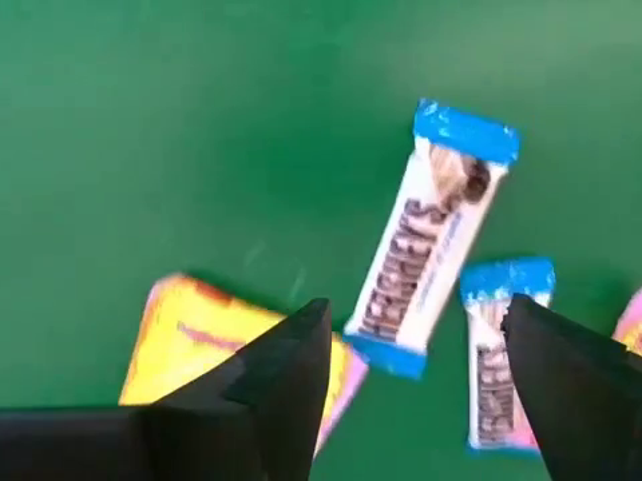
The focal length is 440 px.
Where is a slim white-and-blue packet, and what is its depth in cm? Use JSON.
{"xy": [464, 151], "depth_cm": 13.0}
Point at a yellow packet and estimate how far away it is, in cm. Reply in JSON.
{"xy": [201, 322], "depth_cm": 14.4}
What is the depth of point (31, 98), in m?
0.117
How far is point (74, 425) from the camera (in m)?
0.034
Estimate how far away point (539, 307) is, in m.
0.096
